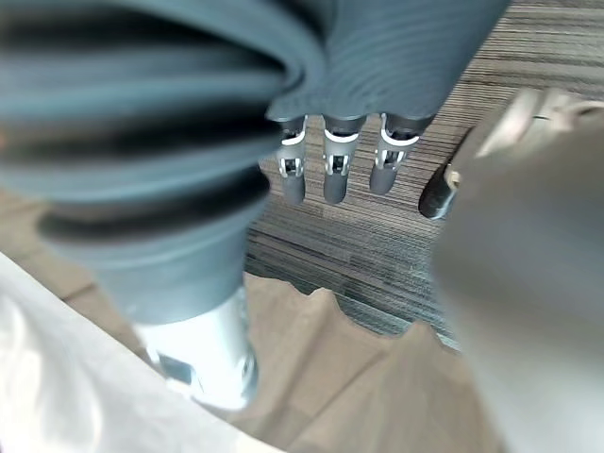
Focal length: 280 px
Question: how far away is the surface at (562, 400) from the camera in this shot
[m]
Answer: 0.112 m

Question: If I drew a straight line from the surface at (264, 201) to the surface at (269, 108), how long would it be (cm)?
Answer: 2.2 cm

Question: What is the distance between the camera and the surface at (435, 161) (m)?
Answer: 0.561 m

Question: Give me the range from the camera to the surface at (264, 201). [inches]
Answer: 2.8 in

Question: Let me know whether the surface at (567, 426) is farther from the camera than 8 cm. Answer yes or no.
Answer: Yes

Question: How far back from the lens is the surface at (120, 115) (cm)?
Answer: 4.8 cm

